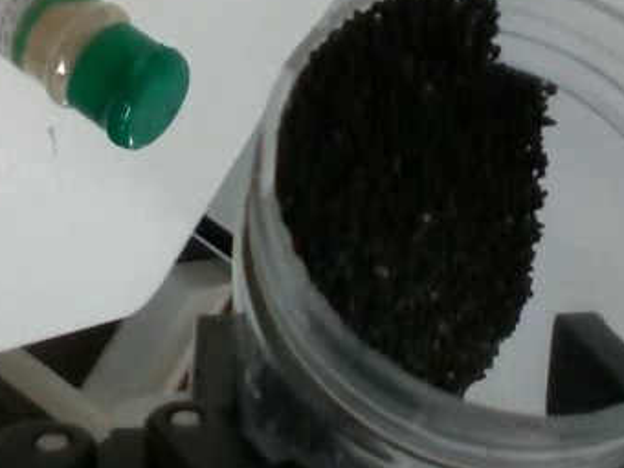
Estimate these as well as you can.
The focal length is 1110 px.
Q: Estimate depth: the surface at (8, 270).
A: The depth is 22.7 inches.
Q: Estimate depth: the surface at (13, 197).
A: The depth is 21.0 inches.
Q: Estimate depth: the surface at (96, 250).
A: The depth is 26.1 inches.
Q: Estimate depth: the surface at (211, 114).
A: The depth is 27.2 inches.
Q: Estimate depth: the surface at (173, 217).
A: The depth is 29.1 inches.
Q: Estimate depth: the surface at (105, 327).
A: The depth is 52.2 inches.
